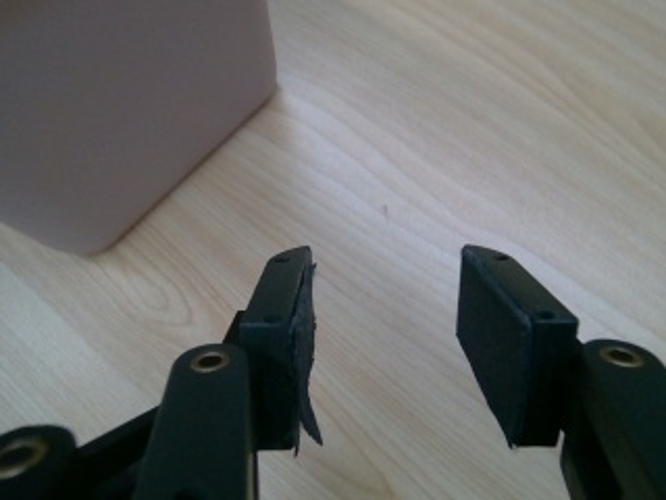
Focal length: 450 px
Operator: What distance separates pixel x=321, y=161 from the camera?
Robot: 239 mm
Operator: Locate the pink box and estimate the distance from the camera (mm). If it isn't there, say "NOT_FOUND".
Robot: x=86, y=115, 160 mm
